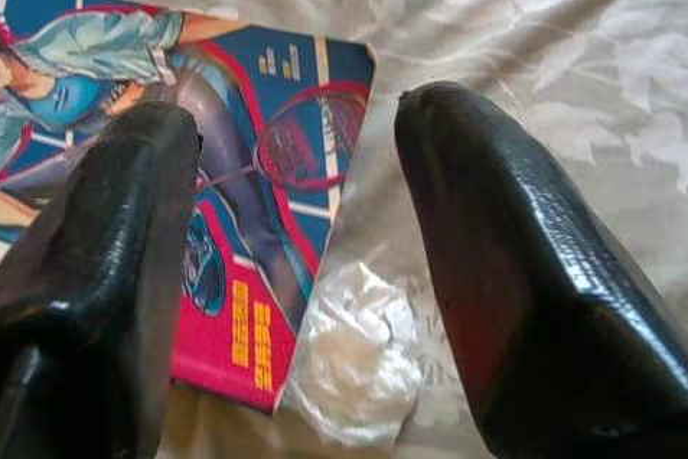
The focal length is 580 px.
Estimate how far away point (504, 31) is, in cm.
28.0
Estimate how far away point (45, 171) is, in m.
0.228
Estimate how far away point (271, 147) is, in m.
0.231
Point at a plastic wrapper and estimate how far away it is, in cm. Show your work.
Pixel: (355, 378)
Endpoints: (337, 441), (383, 280)
Apparent span = sqrt((383 - 337)**2 + (441 - 280)**2) = 167 px
Physical span ~ 6.0 cm
Depth = focal length * physical span / apparent span = 580 * 6.0 / 167 = 20.8 cm
